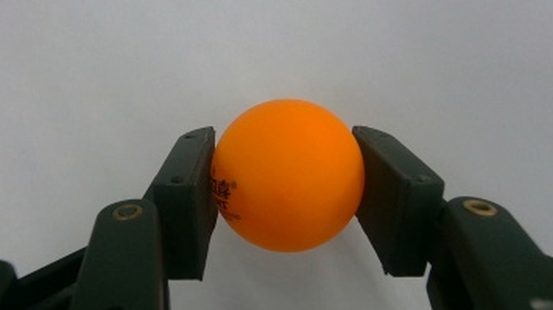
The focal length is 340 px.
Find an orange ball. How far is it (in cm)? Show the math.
Location: (288, 159)
Edges: (212, 176), (363, 176)
Size in pixels = 363 - 212 = 151 px
True size ≈ 4.1 cm
Depth = focal length · true size / size in pixels = 340 · 4.1 / 151 = 9.2 cm
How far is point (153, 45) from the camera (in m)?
0.151
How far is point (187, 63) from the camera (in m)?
0.149
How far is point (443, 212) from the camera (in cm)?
7.4
